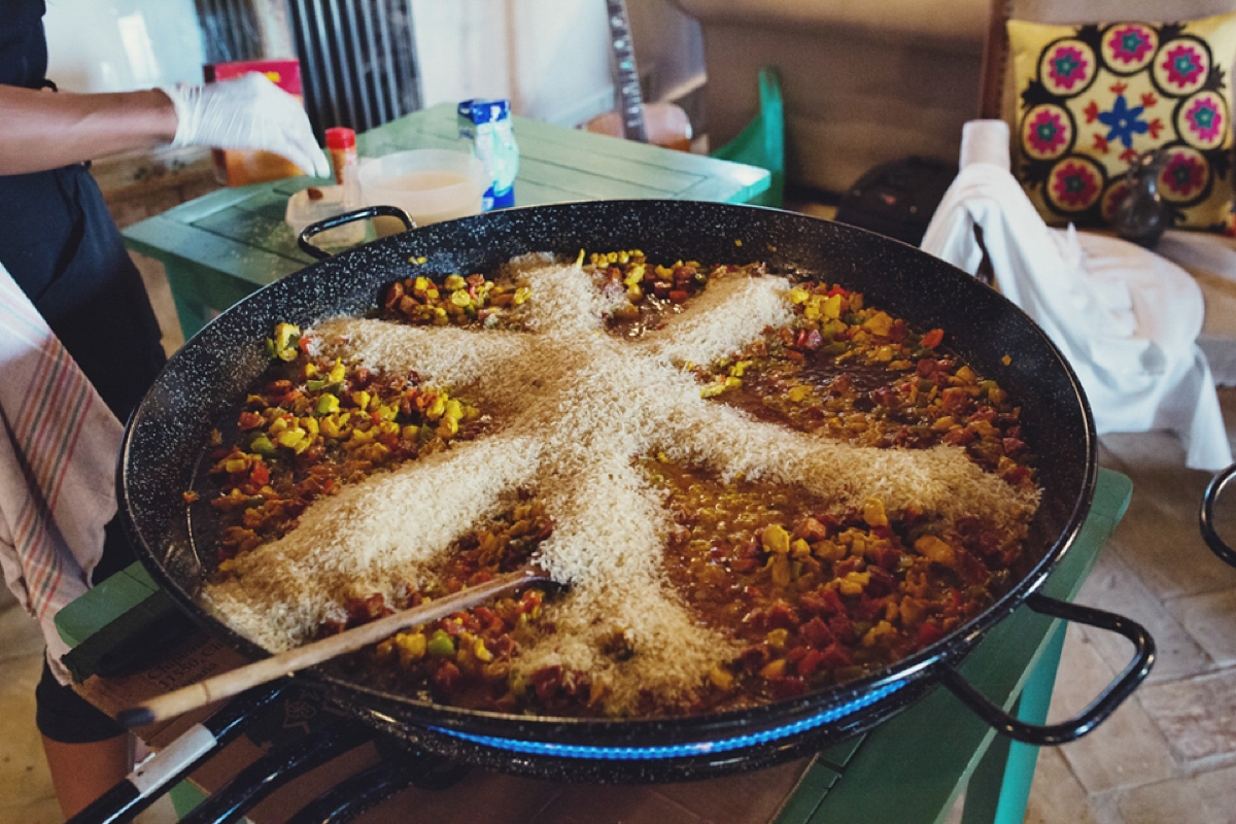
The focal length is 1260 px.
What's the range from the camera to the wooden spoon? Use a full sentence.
The distance between the camera and the wooden spoon comes out to 0.73 metres.
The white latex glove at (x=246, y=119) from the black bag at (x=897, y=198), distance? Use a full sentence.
The white latex glove at (x=246, y=119) and the black bag at (x=897, y=198) sit about 1.33 metres from each other.
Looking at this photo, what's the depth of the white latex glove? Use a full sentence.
The depth of the white latex glove is 1.21 metres.
